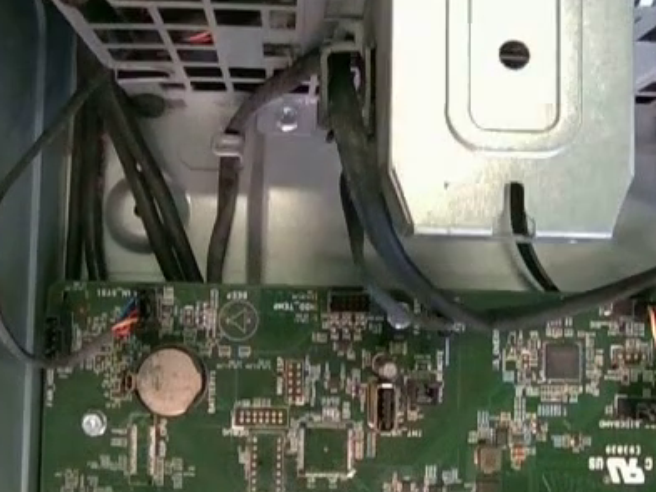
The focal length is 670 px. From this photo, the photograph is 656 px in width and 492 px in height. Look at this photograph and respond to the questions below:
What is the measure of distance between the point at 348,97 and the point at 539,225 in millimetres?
49

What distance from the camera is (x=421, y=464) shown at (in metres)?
0.21

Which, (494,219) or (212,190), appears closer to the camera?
(494,219)

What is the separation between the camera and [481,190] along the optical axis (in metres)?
0.13

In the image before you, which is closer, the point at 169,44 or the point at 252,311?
the point at 169,44

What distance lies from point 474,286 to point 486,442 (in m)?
0.05

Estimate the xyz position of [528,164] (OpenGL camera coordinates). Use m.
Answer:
(0.038, 0.016, -0.130)

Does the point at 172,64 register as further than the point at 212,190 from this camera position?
No

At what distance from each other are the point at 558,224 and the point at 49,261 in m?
0.15

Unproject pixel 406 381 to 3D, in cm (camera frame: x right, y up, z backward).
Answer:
(2.4, -4.2, -20.7)

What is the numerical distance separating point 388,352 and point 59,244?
0.11 m

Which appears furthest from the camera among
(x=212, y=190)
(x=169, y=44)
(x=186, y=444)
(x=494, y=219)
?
(x=212, y=190)

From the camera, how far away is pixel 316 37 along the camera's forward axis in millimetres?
170

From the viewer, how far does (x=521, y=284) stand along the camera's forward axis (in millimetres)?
226

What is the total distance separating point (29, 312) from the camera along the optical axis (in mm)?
193

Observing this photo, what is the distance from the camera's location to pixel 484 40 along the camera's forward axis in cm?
13.2

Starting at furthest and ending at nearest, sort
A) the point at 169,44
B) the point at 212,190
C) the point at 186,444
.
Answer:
the point at 212,190 → the point at 186,444 → the point at 169,44

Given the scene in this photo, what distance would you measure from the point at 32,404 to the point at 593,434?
6.87 inches

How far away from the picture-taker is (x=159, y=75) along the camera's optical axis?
0.658 ft

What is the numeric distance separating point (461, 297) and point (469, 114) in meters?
0.09

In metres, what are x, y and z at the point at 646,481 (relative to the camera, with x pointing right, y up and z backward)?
(0.100, -0.074, -0.210)

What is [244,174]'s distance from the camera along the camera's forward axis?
225mm

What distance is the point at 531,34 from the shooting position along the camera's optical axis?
13.3cm
